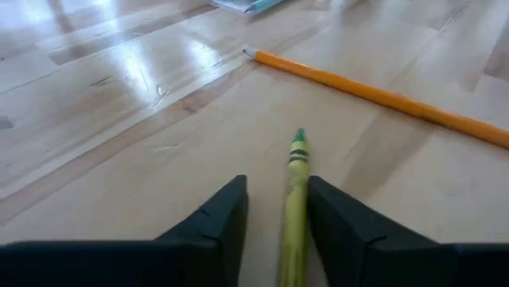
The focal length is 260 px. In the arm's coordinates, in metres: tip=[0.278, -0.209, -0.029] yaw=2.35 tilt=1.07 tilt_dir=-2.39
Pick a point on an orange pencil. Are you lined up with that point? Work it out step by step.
Orange pencil: pixel (382, 96)
Where the gripper would land if it went straight down: (280, 190)
Error right in the picture ≈ 0.060 m
Error up in the picture ≈ 0.058 m
Picture right, in the arm's axes = (cos(yaw), sin(yaw)) = (cos(2.35), sin(2.35)) = (-0.703, 0.711)
Picture up, in the arm's axes = (-sin(yaw), cos(yaw)) = (-0.711, -0.703)
Move = error right × picture right + error up × picture up = 0.060 × (-0.703, 0.711) + 0.058 × (-0.711, -0.703) = (-0.083, 0.002) m
Target = tip + move = (0.278, -0.209) + (-0.083, 0.002) = (0.195, -0.207) m
Length of the move = √((-0.083)² + 0.002²) = 0.083 m
Lined up (within 0.02 m)? 0.083 ≥ 0.02, so no
